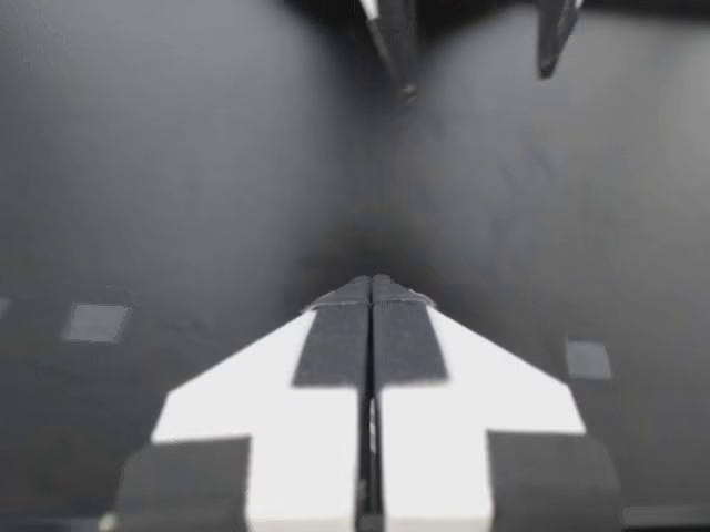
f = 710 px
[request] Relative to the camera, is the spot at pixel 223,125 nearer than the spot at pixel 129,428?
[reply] nope
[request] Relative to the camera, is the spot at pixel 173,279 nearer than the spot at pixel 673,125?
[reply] yep
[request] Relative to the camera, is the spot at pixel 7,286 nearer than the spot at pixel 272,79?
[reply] yep
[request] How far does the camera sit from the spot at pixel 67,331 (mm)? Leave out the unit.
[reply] 297
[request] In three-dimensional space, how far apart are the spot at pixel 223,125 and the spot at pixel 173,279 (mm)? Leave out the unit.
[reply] 106
